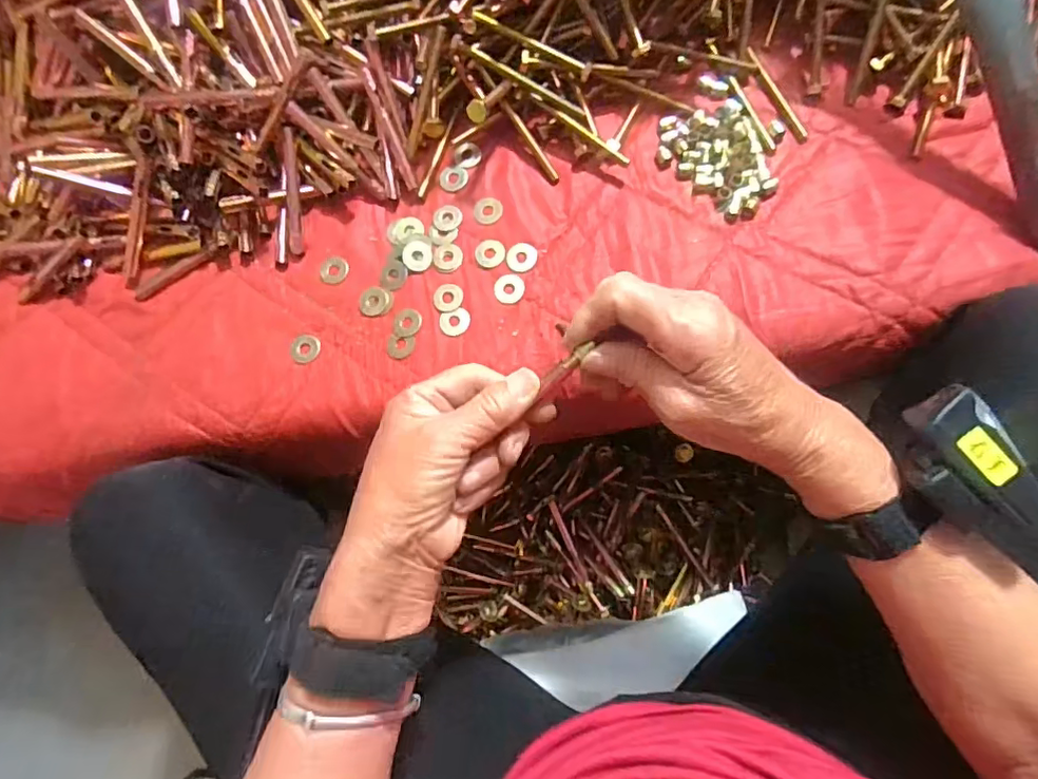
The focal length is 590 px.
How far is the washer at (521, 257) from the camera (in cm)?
43.0
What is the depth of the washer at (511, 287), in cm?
42.4
